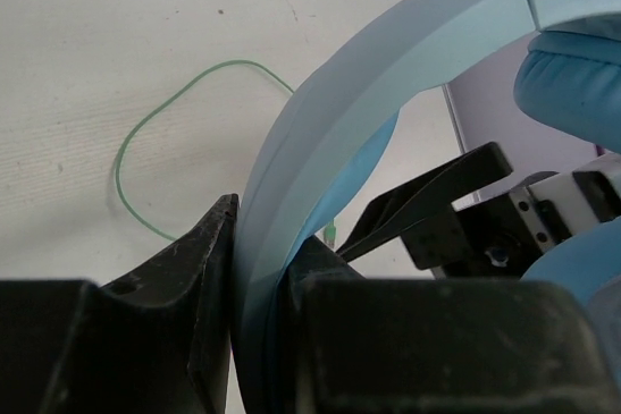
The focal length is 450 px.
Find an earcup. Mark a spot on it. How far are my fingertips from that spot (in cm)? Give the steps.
Where the fingertips would meet: at (259, 207), depth ≈ 14.9 cm
Earcup: at (590, 95), depth ≈ 10.1 cm
Ahead = object depth - fingertip depth = 10.1 - 14.9 = -4.8 cm
Right of the fingertips ≈ 7.8 cm
Down from the fingertips ≈ -3.1 cm
Distance = √(ahead² + right² + down²) = √((-4.8)² + 7.8² + (-3.1)²) = 9.7 cm
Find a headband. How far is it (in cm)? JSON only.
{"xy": [375, 73], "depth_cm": 8.0}
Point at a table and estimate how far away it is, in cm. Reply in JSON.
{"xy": [58, 16], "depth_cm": 41.7}
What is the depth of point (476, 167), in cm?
25.3
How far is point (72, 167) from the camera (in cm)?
40.7
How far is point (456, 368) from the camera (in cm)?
3.0
